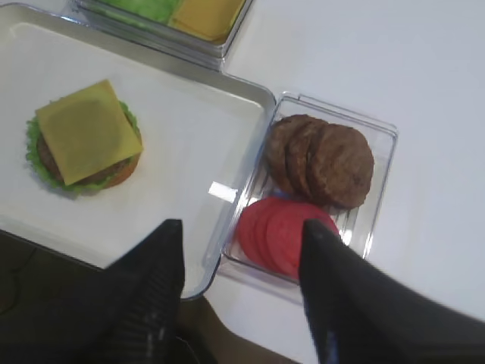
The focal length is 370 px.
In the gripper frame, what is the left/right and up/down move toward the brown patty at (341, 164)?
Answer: 10.4 cm right, 7.0 cm down
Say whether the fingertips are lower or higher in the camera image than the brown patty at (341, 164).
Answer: Lower
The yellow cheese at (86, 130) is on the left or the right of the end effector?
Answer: Left
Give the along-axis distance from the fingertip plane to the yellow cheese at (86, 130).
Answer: 26.6 cm
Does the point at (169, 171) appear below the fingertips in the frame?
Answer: No
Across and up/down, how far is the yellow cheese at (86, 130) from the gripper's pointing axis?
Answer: 15.9 cm left, 3.4 cm down
